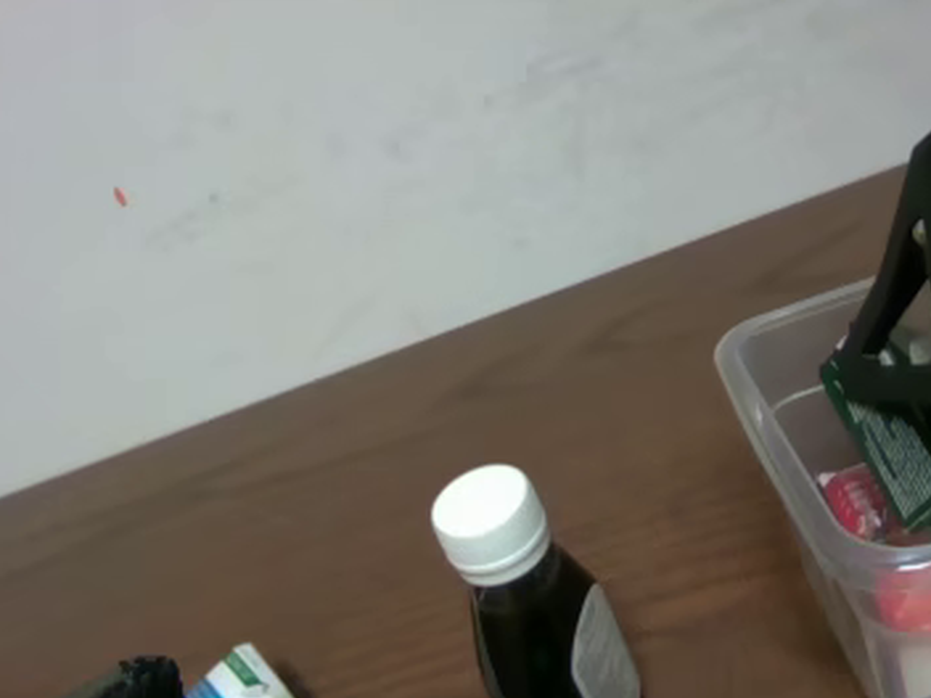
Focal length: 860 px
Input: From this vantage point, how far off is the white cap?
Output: 9.4 inches
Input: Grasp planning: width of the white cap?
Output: 1.1 inches
